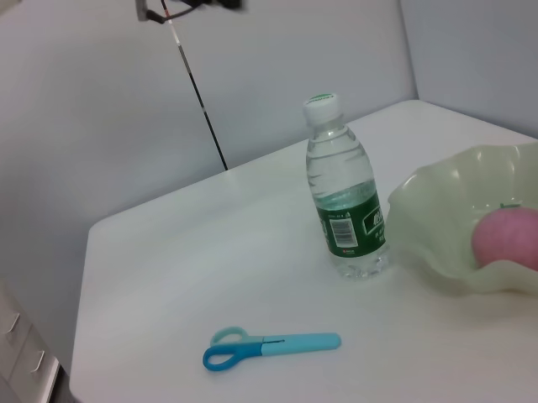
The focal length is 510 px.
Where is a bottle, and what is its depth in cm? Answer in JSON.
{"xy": [345, 202], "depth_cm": 45.7}
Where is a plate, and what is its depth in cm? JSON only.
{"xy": [437, 227], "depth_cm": 50.9}
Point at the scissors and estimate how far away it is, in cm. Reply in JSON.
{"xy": [269, 346], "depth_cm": 44.2}
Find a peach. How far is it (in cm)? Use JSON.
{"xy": [508, 238], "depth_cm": 40.5}
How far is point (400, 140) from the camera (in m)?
0.762
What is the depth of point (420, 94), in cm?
88.4
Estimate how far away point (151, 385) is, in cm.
45.2
